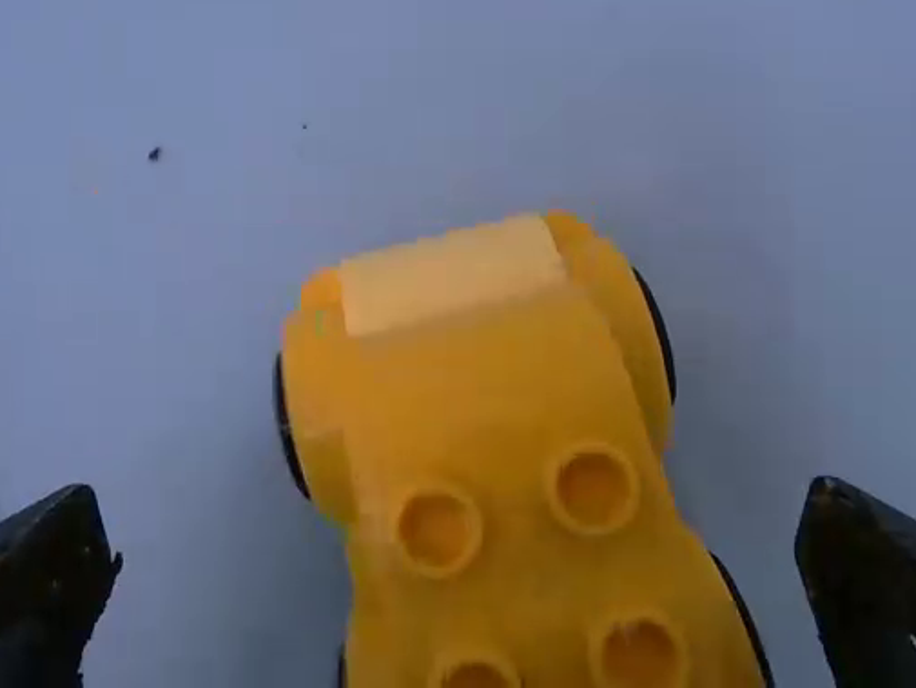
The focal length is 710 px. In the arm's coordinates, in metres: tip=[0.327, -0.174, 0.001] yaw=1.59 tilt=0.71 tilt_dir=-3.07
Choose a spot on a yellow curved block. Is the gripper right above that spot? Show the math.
Yellow curved block: at (479, 402)
Spot straight below the gripper: (453, 521)
Offset right in the image ~ 0.004 m
Offset up in the image ~ 0.014 m
Image right, in the arm's axes = (cos(yaw), sin(yaw)) = (cos(1.59), sin(1.59)) = (-0.019, 1.000)
Image up, in the arm's axes = (-sin(yaw), cos(yaw)) = (-1.000, -0.019)
Move = offset right * image right + offset up * image up = 0.004 * (-0.019, 1.000) + 0.014 * (-1.000, -0.019) = (-0.014, 0.004) m
Target = tip + move = (0.327, -0.174) + (-0.014, 0.004) = (0.313, -0.170) m
Distance to move = sqrt((-0.014)**2 + 0.004**2) = 0.015 m
Lined up (within 0.02 m)? 0.015 < 0.02, so yes
